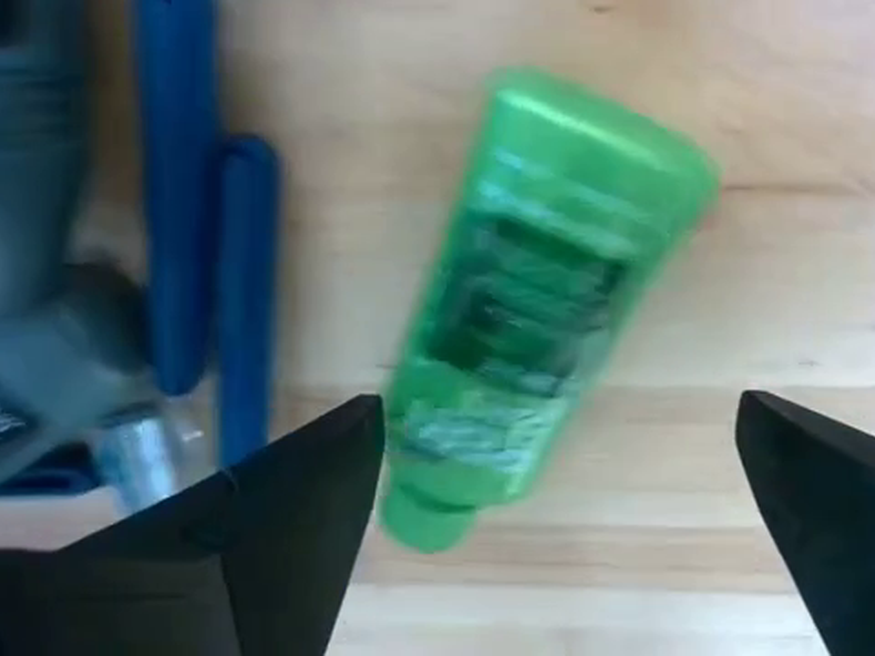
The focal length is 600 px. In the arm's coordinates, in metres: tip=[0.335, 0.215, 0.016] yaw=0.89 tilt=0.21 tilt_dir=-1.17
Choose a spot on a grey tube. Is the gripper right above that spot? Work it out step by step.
Grey tube: at (13, 365)
Spot straight below the gripper: (576, 409)
Gap right in the image ~ -0.108 m
Gap up in the image ~ 0.008 m
Image right, in the arm's axes = (cos(yaw), sin(yaw)) = (cos(0.89), sin(0.89)) = (0.629, 0.777)
Image up, in the arm's axes = (-sin(yaw), cos(yaw)) = (-0.777, 0.629)
Move = gap right * image right + gap up * image up = -0.108 * (0.629, 0.777) + 0.008 * (-0.777, 0.629) = (-0.074, -0.079) m
Goal = tip + move = (0.335, 0.215) + (-0.074, -0.079) = (0.261, 0.136) m
Length of the move = sqrt((-0.074)**2 + (-0.079)**2) = 0.108 m
Lined up (within 0.02 m)? 0.108 >= 0.02, so no
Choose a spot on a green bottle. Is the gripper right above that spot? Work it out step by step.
Green bottle: at (540, 312)
Spot straight below the gripper: (576, 409)
Gap right in the image ~ -0.008 m
Gap up in the image ~ 0.022 m
Image right, in the arm's axes = (cos(yaw), sin(yaw)) = (cos(0.89), sin(0.89)) = (0.629, 0.777)
Image up, in the arm's axes = (-sin(yaw), cos(yaw)) = (-0.777, 0.629)
Move = gap right * image right + gap up * image up = -0.008 * (0.629, 0.777) + 0.022 * (-0.777, 0.629) = (-0.022, 0.008) m
Goal = tip + move = (0.335, 0.215) + (-0.022, 0.008) = (0.313, 0.223) m
Length of the move = sqrt((-0.022)**2 + 0.008**2) = 0.023 m
Lined up (within 0.02 m)? 0.023 >= 0.02, so no
